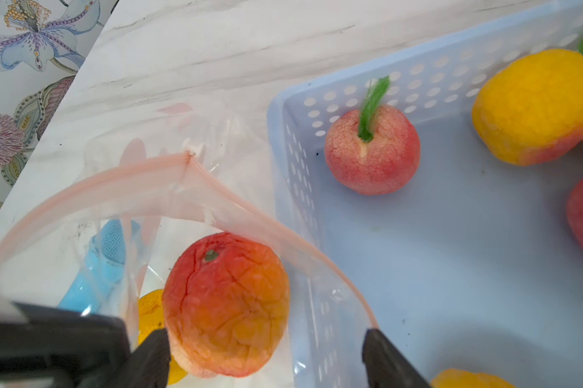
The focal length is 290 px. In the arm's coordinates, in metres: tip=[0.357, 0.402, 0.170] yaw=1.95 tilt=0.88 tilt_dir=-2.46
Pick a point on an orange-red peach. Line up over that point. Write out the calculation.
Orange-red peach: pixel (227, 303)
Spot straight below the gripper: (308, 331)
Gap right in the image ~ -0.024 m
Gap up in the image ~ 0.014 m
Image right, in the arm's axes = (cos(yaw), sin(yaw)) = (cos(1.95), sin(1.95)) = (-0.370, 0.929)
Image up, in the arm's axes = (-sin(yaw), cos(yaw)) = (-0.929, -0.370)
Move = gap right * image right + gap up * image up = -0.024 * (-0.370, 0.929) + 0.014 * (-0.929, -0.370) = (-0.004, -0.027) m
Target = tip + move = (0.357, 0.402) + (-0.004, -0.027) = (0.353, 0.375) m
Distance to move = sqrt((-0.004)**2 + (-0.027)**2) = 0.027 m
Lined up before moving (within 0.02 m)? 0.027 >= 0.02, so no
